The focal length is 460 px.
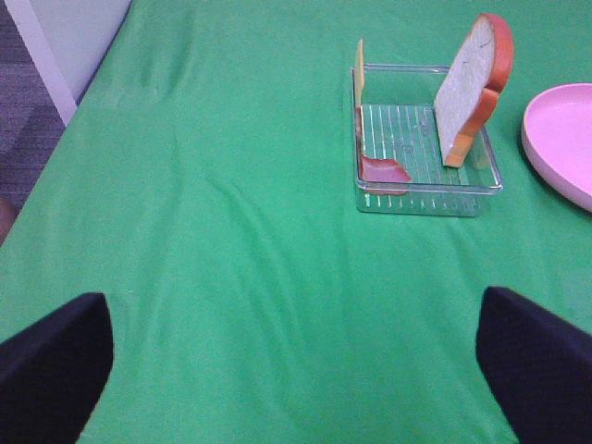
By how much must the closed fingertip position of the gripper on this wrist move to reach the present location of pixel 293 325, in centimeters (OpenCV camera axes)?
(0.0, 7.1, 26.0)

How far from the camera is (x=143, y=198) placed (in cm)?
46.7

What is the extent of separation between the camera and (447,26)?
0.691 metres

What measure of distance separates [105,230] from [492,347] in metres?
0.399

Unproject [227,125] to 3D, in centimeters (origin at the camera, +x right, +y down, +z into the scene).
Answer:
(-8.0, -9.0, 54.1)

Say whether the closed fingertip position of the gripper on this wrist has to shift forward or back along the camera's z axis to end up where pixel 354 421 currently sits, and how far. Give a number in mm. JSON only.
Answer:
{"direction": "forward", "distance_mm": 214}

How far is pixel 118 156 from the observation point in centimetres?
50.5

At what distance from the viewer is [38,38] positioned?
49.1 cm

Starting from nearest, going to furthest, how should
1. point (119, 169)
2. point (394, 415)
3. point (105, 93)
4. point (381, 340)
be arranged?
point (394, 415)
point (381, 340)
point (119, 169)
point (105, 93)

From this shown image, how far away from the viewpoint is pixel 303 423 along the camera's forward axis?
1.094 feet

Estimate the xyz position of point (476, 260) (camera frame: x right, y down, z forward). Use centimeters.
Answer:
(16.9, 5.4, 42.5)

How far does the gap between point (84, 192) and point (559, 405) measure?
0.467 meters

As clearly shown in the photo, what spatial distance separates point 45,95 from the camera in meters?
1.570

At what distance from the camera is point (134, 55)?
0.629m

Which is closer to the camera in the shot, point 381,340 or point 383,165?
point 381,340

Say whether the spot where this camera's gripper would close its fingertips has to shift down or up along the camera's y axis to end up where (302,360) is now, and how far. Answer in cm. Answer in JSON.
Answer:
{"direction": "down", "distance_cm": 9.4}

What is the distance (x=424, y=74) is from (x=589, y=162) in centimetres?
20.6

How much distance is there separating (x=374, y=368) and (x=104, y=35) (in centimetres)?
55.1

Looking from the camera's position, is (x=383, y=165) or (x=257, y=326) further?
(x=383, y=165)

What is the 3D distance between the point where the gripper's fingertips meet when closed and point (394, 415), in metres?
0.261

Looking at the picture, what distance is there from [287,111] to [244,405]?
34.2cm

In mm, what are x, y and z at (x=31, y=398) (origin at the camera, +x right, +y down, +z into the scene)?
(-49, 37, 86)

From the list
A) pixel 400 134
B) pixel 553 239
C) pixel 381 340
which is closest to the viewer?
pixel 381 340

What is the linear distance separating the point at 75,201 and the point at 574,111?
572 mm

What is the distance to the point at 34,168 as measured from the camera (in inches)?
53.42

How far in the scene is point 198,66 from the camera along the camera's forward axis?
24.29 inches

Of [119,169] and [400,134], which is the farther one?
[400,134]
